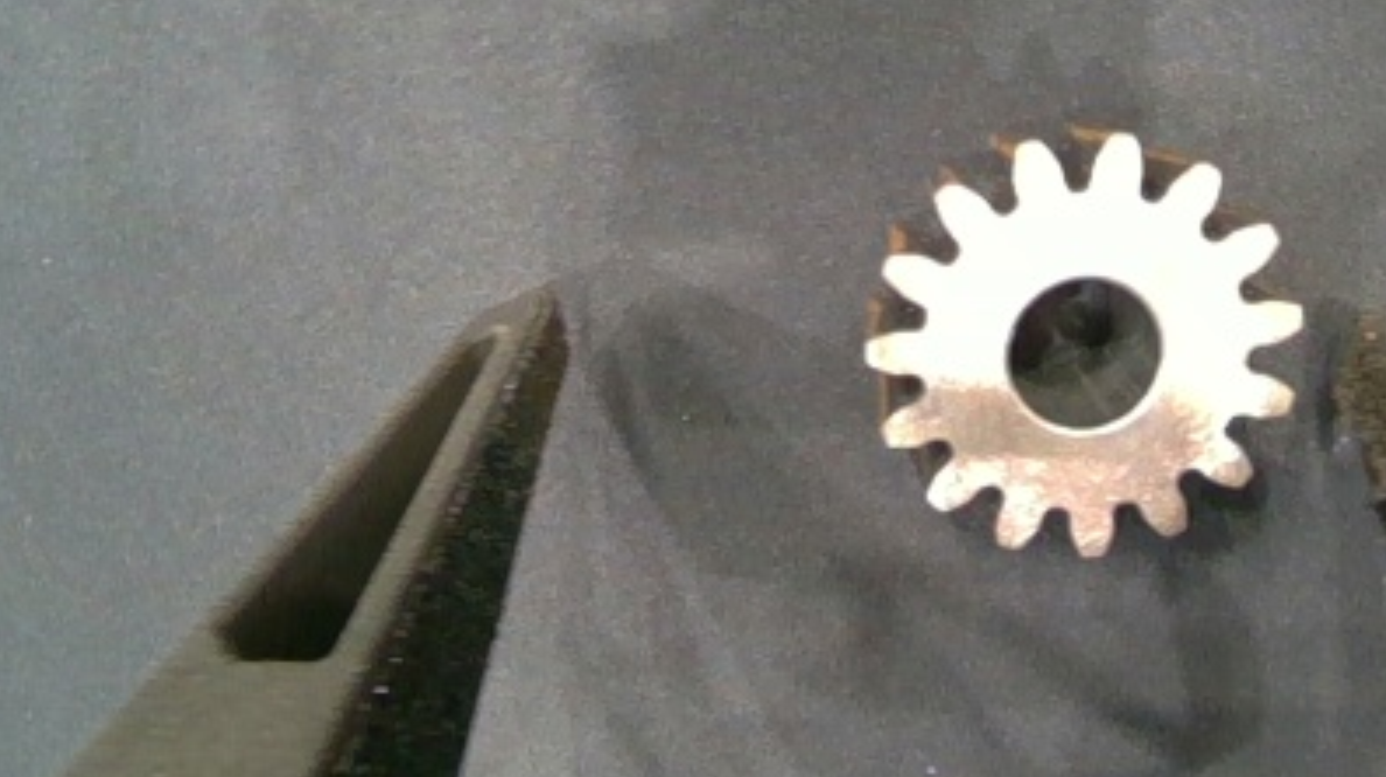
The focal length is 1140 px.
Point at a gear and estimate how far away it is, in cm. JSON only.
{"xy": [1086, 278], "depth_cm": 12.3}
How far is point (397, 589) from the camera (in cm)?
8.2
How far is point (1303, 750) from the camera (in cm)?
15.0
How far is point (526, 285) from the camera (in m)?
0.134
